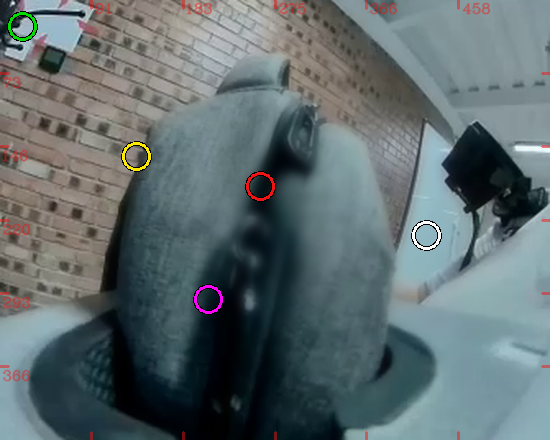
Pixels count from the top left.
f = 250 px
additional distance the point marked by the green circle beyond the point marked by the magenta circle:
38 centimeters.
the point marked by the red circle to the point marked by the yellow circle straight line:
99 centimeters.
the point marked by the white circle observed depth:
119 centimeters.
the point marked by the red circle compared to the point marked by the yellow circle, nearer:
The point marked by the red circle.
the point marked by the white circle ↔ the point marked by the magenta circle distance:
137 centimeters.
